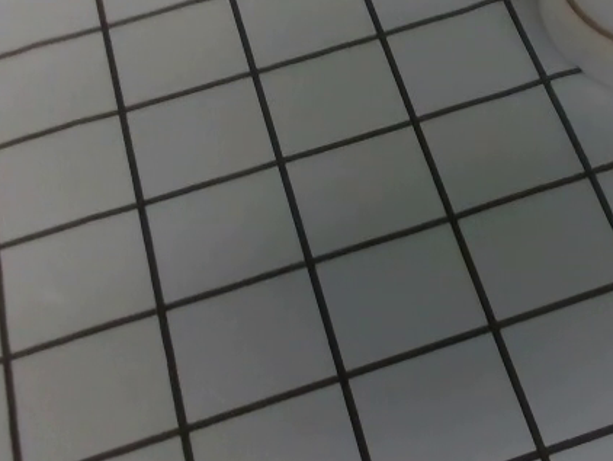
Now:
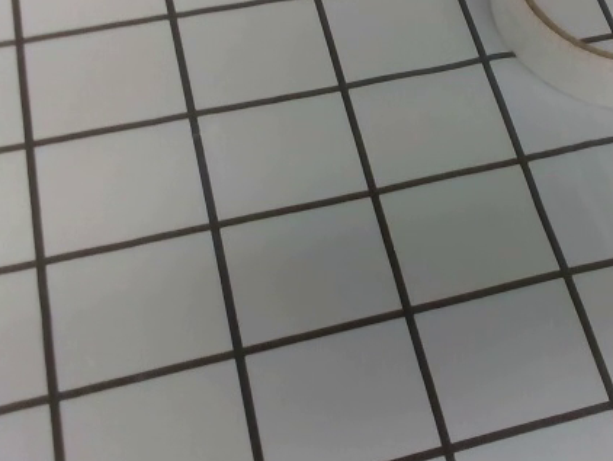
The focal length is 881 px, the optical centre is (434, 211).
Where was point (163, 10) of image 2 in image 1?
[245, 68]
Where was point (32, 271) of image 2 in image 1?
[155, 317]
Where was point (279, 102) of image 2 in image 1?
[358, 141]
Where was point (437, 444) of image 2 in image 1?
[532, 448]
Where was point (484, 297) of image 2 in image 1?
[564, 307]
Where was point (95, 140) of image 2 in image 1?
[197, 193]
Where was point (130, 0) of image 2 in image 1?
[215, 60]
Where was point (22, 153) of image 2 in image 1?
[135, 212]
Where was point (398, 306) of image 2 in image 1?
[484, 322]
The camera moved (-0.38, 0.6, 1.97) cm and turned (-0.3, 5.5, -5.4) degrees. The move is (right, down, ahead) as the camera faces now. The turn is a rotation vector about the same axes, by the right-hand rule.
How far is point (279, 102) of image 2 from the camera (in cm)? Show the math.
Same point in image 1: (358, 141)
Lens distortion: small
Without the rotation = (358, 141) rotated by (0.3, -5.5, 5.4) degrees = (279, 124)
Disparity in y = 124 - 102 = 22 px
Pixels from centre = 124 - 211 = -87 px
Depth = (focal length * move down - pixels from centre * move ahead) / disparity = (881 * 0.6 - (-87) * 1.97) / 22 = (528.6 - (-171.39)) / 22 = 699.99 / 22 = 31.8 cm
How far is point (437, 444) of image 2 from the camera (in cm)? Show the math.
Same point in image 1: (532, 448)
Lens distortion: small
Without the rotation = (532, 448) rotated by (0.3, -5.5, 5.4) degrees = (425, 446)
Disparity in x = 425 - 437 = -12 px
Pixels from centre = 425 - 434 = -9 px
Depth = (focal length * move right - pixels from centre * move ahead) / disparity = (881 * (-0.38) - (-9) * 1.97) / (-12) = (-334.78 - (-17.73)) / (-12) = -317.05 / (-12) = 26.4 cm
